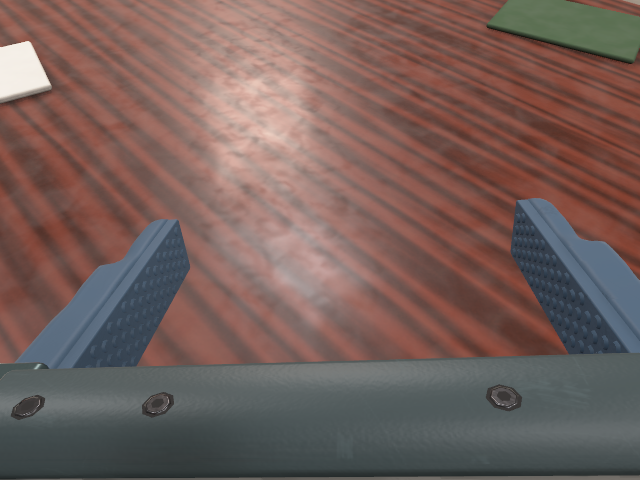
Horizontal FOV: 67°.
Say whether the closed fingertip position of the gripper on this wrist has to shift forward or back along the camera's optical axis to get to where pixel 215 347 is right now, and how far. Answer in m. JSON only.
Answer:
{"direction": "forward", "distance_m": 0.314}

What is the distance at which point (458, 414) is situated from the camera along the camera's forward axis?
0.066 metres

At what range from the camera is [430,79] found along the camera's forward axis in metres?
0.819

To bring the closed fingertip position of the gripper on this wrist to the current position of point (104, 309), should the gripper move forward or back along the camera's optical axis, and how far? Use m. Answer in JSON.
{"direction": "back", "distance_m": 0.044}

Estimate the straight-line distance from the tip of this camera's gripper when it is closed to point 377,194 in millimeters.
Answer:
472

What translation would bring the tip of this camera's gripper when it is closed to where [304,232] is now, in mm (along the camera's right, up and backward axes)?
(-27, 7, -418)

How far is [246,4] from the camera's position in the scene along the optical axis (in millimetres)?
1017

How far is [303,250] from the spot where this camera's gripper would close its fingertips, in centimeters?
40.0

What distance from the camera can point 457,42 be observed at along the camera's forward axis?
2.979 ft

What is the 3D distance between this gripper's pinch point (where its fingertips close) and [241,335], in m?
0.349

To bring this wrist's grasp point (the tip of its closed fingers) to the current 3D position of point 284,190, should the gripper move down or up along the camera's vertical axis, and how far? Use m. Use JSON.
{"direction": "up", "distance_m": 0.063}

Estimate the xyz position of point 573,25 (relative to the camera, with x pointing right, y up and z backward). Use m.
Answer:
(0.493, 0.417, -0.936)

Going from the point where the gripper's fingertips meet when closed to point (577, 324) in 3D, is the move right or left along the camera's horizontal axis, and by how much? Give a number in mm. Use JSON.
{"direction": "right", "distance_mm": 52}

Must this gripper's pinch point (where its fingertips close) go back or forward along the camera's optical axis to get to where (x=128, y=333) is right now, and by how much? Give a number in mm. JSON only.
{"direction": "back", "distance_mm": 39}

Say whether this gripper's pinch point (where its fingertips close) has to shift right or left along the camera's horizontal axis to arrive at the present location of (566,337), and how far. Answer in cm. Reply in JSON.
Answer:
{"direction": "right", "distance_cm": 5.3}

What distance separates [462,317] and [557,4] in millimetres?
833

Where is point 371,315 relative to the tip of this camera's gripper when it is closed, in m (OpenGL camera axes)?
(0.046, -0.081, -0.340)

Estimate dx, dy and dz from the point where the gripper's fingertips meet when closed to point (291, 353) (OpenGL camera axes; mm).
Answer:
(-36, -113, -310)

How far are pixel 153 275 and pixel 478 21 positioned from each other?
1010 millimetres

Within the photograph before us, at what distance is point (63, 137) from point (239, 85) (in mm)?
282
